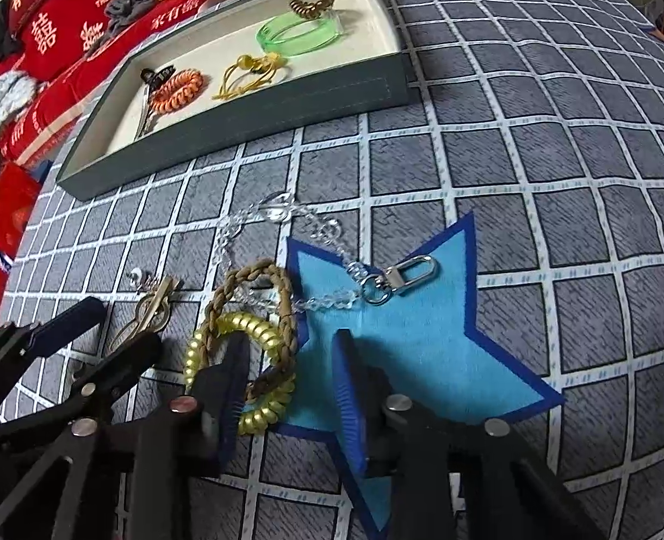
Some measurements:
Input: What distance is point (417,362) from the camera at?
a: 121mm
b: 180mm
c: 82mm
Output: a
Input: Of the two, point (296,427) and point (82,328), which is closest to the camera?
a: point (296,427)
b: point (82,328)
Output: a
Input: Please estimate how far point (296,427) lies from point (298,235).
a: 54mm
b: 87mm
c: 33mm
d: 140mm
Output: b
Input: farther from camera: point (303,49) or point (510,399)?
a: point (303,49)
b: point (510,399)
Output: a
